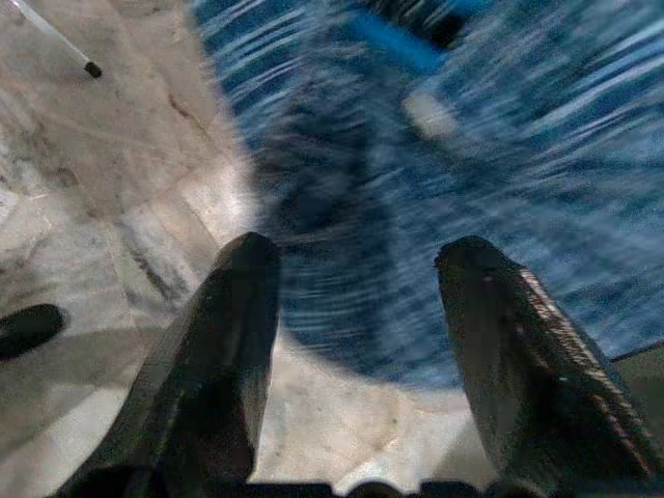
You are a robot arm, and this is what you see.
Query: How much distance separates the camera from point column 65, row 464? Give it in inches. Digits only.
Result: 24.8
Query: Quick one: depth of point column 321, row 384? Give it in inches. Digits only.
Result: 31.7
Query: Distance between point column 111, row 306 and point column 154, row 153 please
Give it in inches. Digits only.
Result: 13.7
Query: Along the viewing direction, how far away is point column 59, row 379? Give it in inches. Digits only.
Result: 26.5
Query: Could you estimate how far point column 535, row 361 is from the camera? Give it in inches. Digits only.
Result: 2.4
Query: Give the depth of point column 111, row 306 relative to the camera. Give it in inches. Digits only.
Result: 29.2
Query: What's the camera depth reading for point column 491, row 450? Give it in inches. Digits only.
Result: 3.1
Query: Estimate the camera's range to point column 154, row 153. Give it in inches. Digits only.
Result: 35.7
